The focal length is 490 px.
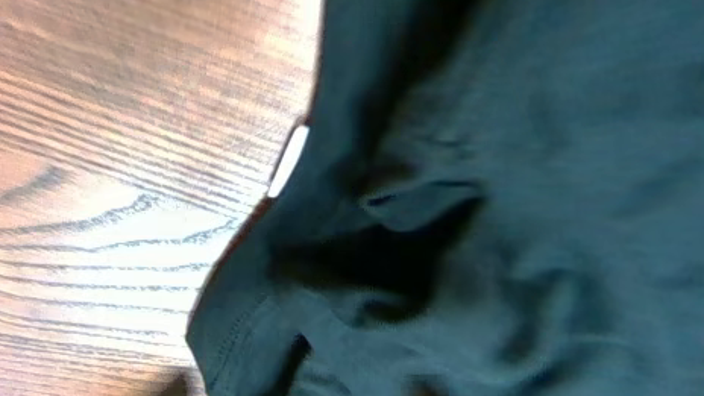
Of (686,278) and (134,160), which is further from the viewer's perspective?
(686,278)

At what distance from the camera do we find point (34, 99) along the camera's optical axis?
146 millimetres

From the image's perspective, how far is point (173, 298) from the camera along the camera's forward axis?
0.604 feet

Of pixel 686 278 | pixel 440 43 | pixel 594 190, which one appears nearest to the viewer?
pixel 440 43

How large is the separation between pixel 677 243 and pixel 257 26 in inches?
6.51

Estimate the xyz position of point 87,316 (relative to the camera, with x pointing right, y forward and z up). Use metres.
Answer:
(-0.104, 0.183, -0.046)

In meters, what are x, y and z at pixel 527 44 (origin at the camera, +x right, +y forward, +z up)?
(0.050, 0.148, 0.044)

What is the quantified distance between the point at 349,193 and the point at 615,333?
0.122m

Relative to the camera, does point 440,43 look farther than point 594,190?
No

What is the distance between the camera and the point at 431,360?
18.2 centimetres

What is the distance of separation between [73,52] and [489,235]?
147 millimetres

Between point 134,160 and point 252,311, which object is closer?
point 134,160

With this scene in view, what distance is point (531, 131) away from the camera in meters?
0.160

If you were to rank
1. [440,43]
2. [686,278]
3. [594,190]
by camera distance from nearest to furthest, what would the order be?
1. [440,43]
2. [594,190]
3. [686,278]

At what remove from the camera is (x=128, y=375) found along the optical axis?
198 mm

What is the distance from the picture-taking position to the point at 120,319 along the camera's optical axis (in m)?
0.185

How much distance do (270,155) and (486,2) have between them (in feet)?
0.258

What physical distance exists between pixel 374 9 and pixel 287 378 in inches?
5.63

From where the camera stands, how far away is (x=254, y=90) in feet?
0.506

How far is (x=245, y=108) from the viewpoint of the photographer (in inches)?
6.15

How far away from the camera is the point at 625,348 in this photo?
0.675 feet

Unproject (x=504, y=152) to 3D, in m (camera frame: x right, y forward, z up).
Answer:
(0.048, 0.162, 0.014)

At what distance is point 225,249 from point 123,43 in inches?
3.03
